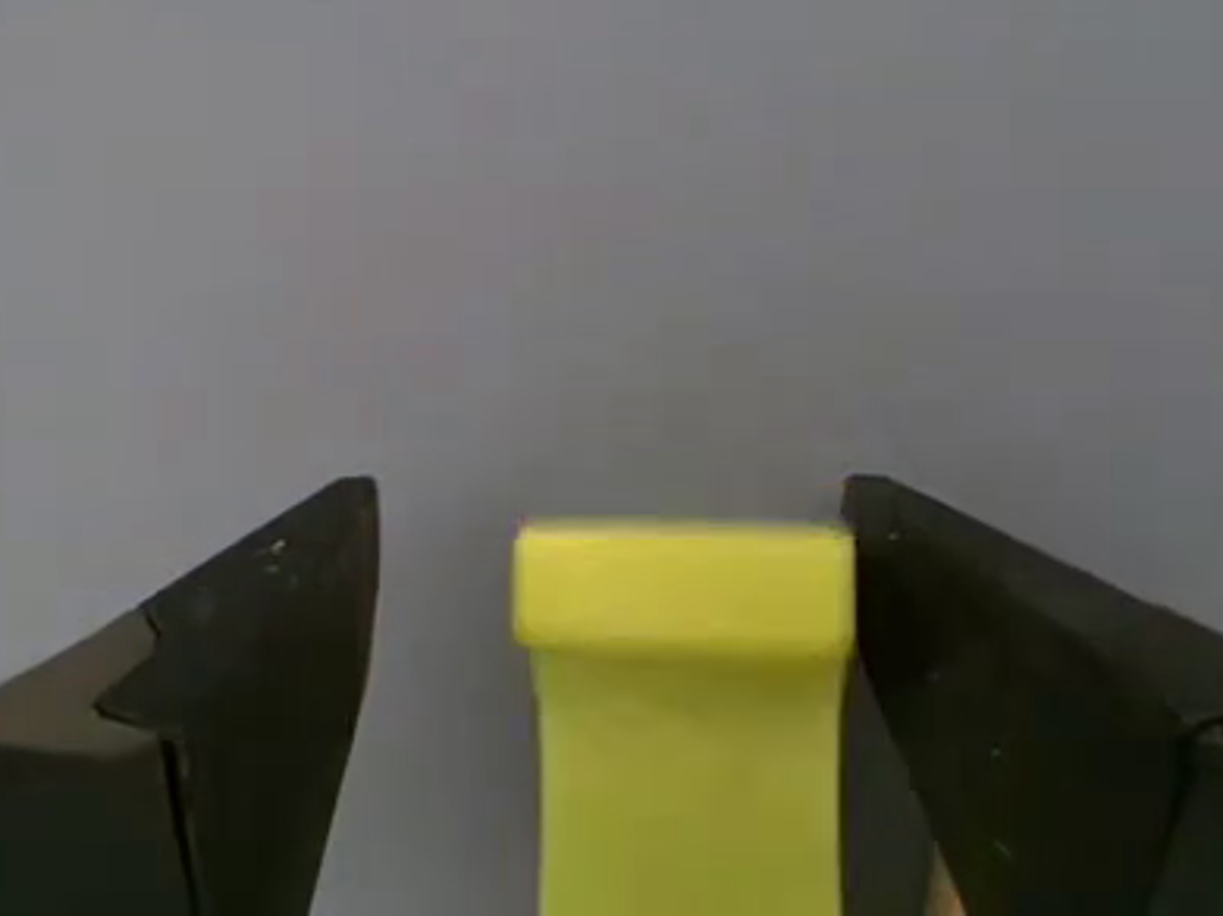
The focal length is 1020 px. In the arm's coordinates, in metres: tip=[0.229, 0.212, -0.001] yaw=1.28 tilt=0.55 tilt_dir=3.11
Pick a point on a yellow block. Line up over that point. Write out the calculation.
Yellow block: at (682, 701)
Spot straight below the gripper: (610, 538)
Error right in the picture ≈ 0.008 m
Error up in the picture ≈ -0.015 m
Picture right, in the arm's axes = (cos(yaw), sin(yaw)) = (cos(1.28), sin(1.28)) = (0.287, 0.958)
Picture up, in the arm's axes = (-sin(yaw), cos(yaw)) = (-0.958, 0.287)
Move = error right × picture right + error up × picture up = 0.008 × (0.287, 0.958) + (-0.015) × (-0.958, 0.287) = (0.017, 0.003) m
Goal = tip + move = (0.229, 0.212) + (0.017, 0.003) = (0.246, 0.215) m
Length of the move = √(0.017² + 0.003²) = 0.017 m
Lined up to begin with (within 0.02 m)? 0.017 < 0.02, so yes
